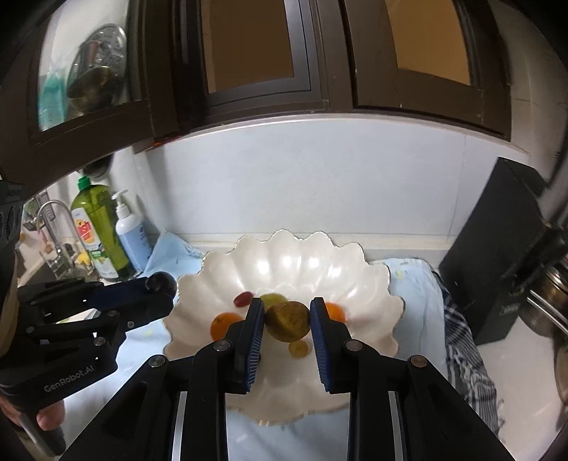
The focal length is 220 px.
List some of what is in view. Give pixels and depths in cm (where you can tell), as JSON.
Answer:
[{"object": "tap", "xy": [55, 201]}, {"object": "white pump bottle", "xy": [129, 234], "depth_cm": 36.0}, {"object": "brownish-green round fruit", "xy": [288, 321], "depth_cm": 11.4}, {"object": "red grape", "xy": [243, 299], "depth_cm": 30.0}, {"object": "white scalloped bowl", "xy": [301, 256], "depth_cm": 34.1}, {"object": "green dish-soap bottle", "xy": [101, 231], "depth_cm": 33.3}]

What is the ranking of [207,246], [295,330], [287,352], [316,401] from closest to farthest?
[295,330], [316,401], [287,352], [207,246]

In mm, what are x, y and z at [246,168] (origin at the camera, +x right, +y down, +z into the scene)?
(-57, -96, 327)

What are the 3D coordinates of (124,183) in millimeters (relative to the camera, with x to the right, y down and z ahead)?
(-346, -108, 380)

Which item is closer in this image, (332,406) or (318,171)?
(332,406)

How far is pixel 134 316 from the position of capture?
0.10 m

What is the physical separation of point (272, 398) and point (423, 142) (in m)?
0.37

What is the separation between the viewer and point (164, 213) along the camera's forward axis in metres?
0.40

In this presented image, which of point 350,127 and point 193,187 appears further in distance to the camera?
point 193,187

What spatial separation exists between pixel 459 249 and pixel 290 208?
27.4cm

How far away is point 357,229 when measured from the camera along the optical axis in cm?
34.5

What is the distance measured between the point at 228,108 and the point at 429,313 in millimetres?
517

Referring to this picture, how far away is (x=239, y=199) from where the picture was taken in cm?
35.7

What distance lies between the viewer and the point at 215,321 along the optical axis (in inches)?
9.42

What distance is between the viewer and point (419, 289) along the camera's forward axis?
262 millimetres

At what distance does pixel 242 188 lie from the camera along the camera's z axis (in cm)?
34.6

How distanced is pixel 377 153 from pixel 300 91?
0.21 m

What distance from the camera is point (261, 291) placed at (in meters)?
0.33
